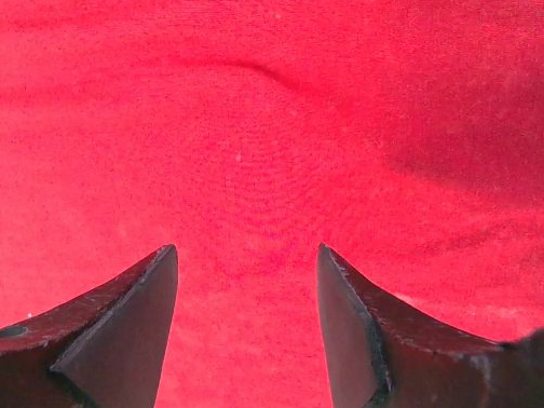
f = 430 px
How much distance lies between the surface at [309, 117] and the surface at [536, 255], point to point?
Answer: 5 inches
Tell me the distance from the camera to the surface at [512, 26].
Answer: 6 inches
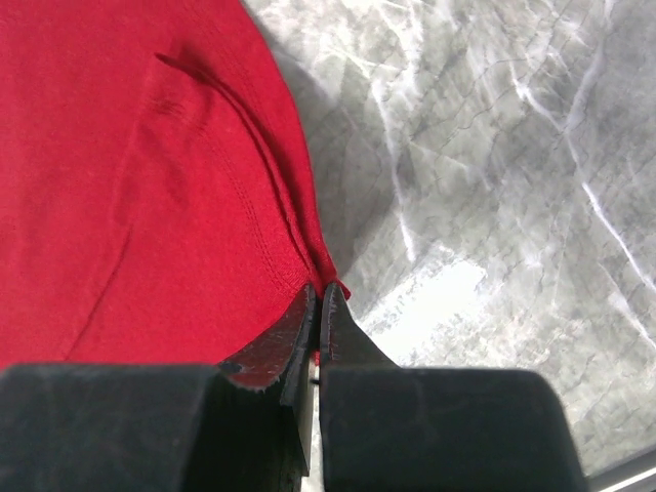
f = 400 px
How much distance lies between the surface at [125, 179] and the surface at [81, 212], point to point?
Answer: 2 inches
Tell me the distance from the camera to the surface at [147, 115].
Answer: 8 inches
